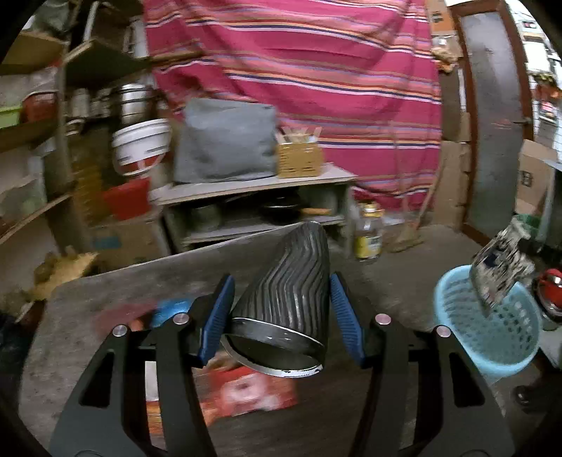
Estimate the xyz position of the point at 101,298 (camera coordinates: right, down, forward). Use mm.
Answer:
(-373, 154, 316)

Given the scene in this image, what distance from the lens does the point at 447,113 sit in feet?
3.686

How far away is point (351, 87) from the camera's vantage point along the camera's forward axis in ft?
3.335

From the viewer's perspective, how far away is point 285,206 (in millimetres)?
851

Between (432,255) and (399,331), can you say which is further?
(432,255)

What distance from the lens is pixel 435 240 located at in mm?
1278

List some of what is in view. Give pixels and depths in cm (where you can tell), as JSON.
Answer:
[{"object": "grey table", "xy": [105, 292], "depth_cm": 33.2}, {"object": "basket", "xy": [492, 338]}, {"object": "black ribbed paper cup", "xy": [288, 299], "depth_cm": 9.6}, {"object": "red wrapper", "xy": [246, 390], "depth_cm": 16.9}, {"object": "blue scrap", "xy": [172, 311]}]

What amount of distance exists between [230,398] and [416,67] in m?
1.780

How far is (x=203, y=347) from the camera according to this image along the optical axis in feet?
0.205

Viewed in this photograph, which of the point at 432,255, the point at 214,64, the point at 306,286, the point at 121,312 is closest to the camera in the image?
the point at 306,286

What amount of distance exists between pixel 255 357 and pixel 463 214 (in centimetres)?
186.2

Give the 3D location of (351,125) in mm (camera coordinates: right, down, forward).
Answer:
(401, -563, 1106)

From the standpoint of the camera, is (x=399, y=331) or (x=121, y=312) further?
(x=121, y=312)

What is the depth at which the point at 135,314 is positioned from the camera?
0.958 feet

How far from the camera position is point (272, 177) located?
2.773ft

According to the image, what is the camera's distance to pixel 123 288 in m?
0.348

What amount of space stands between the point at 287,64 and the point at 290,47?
0.343 feet

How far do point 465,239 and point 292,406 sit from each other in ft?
5.777
